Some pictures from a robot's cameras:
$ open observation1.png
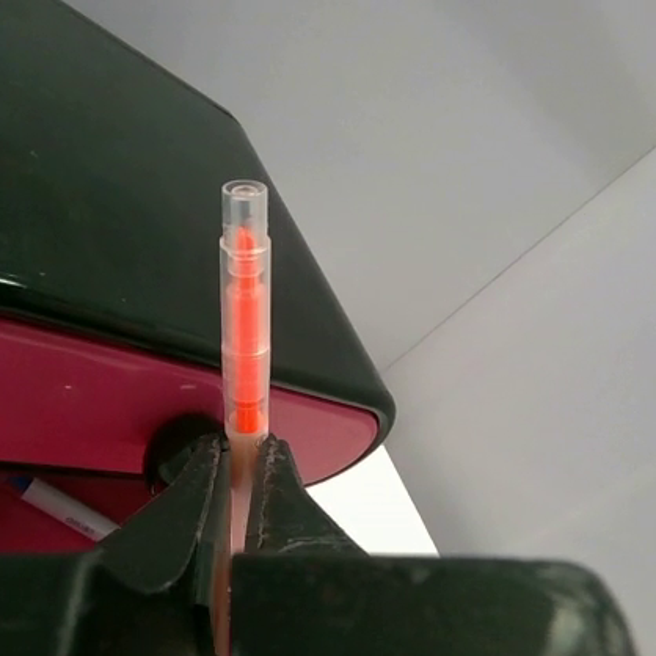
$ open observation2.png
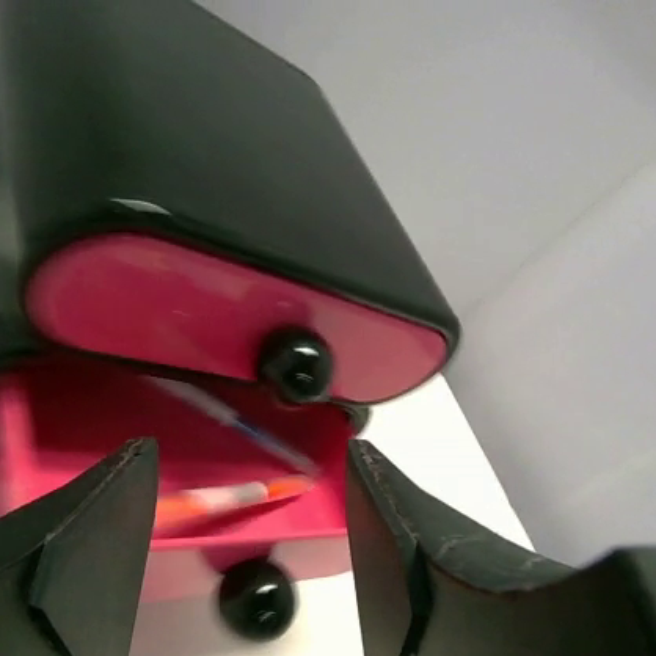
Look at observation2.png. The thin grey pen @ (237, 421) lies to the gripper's left.
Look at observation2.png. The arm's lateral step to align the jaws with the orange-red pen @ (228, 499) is 12 mm left.
